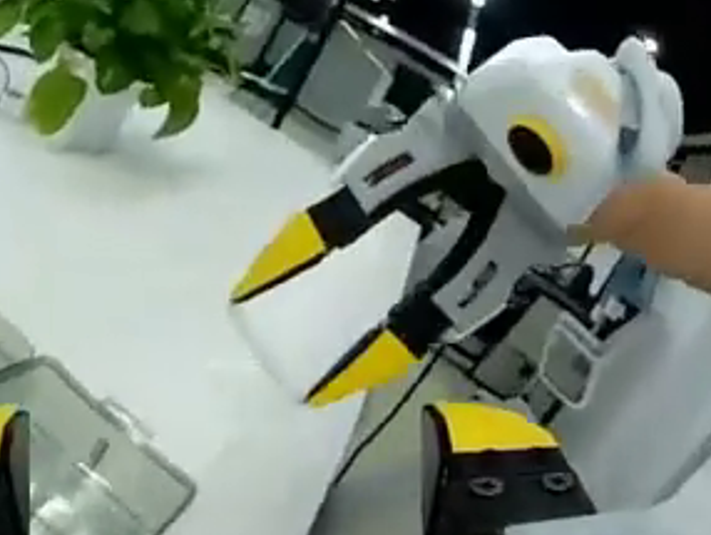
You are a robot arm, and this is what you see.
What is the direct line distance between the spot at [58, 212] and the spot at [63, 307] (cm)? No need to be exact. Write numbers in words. sixteen centimetres
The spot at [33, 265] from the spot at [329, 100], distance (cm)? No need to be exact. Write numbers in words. five hundred fifty centimetres
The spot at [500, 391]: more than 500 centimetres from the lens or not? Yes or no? no
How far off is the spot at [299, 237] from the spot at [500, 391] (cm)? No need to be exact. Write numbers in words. two hundred ninety-six centimetres
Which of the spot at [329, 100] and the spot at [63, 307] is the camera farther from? the spot at [329, 100]
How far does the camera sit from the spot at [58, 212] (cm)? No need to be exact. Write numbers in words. forty-seven centimetres
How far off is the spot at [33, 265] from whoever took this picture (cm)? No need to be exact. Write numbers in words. thirty-eight centimetres
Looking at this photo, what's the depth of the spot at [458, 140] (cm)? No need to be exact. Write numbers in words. twenty-three centimetres
